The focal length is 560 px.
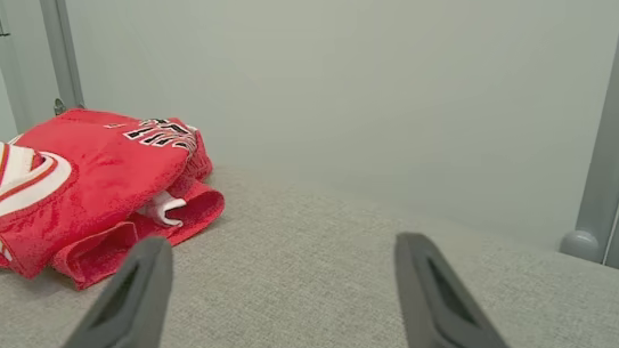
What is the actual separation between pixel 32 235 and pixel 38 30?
0.923 m

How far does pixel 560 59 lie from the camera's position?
0.609 m

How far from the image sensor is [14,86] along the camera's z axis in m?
0.858

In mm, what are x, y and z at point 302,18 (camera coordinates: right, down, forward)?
(-10, -209, 776)

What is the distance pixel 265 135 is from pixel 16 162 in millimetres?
563

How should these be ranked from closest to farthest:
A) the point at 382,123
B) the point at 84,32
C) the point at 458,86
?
the point at 458,86 → the point at 382,123 → the point at 84,32

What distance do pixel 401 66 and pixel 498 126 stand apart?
0.137m

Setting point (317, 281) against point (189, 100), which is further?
point (189, 100)

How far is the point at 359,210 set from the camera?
1.431 ft

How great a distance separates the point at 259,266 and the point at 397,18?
17.78 inches

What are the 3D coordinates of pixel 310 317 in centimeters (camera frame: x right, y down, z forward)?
(0.1, 7.6, 29.6)

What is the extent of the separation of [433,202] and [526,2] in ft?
0.861

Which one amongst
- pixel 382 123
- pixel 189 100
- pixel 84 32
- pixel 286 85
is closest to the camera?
pixel 382 123

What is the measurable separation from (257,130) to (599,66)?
18.83 inches

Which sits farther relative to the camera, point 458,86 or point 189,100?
point 189,100

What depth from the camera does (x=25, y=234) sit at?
1.011 feet

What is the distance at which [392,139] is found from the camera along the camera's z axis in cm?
75.6

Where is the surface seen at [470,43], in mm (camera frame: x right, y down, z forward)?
(179, -145, 657)

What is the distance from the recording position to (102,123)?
482 millimetres

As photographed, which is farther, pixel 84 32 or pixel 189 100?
pixel 84 32

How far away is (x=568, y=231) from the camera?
25.95 inches

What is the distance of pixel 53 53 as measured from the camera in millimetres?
1124

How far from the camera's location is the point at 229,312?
0.300 metres
